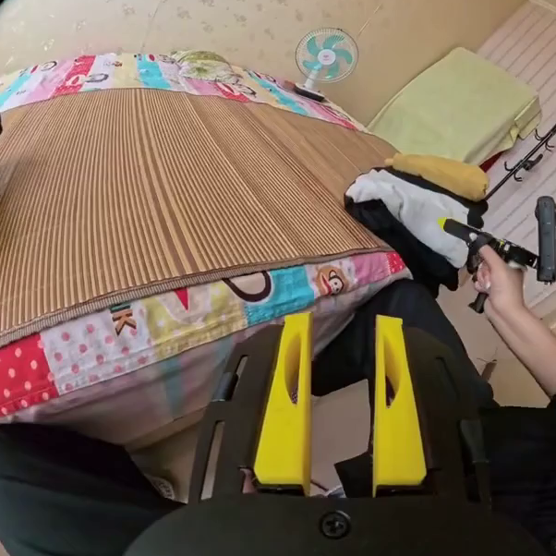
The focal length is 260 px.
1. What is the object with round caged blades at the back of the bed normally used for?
Blowing air to cool people
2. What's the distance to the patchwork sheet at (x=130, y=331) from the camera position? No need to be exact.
27 cm
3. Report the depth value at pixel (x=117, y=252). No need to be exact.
30 cm
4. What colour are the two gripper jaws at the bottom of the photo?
The gripper jaws are yellow.
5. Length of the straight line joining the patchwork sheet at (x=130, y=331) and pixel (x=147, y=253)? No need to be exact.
10 cm
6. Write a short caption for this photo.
A gripper with two jaws faces a bed covered with a striped mat, with a pile of clothes at its edge.
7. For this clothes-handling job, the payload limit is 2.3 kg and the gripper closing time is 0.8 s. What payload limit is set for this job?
The payload limit is 2.3 kg.
